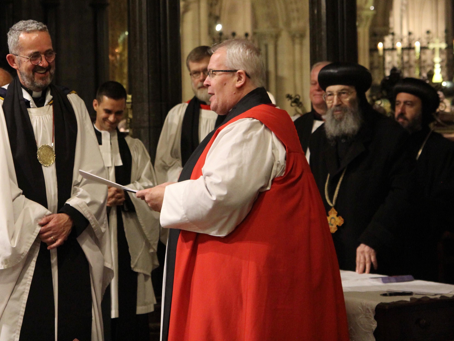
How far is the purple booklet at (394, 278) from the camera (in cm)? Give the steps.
Edge pixels: (371, 279), (412, 276)
Real size ≈ 18.9 cm
Apparent size = √((412 - 371)² + (279 - 276)²) = 41 px
Focal length ≈ 680 px
Distance = focal length × real size / apparent size = 680 × 18.9 / 41 = 313.5 cm
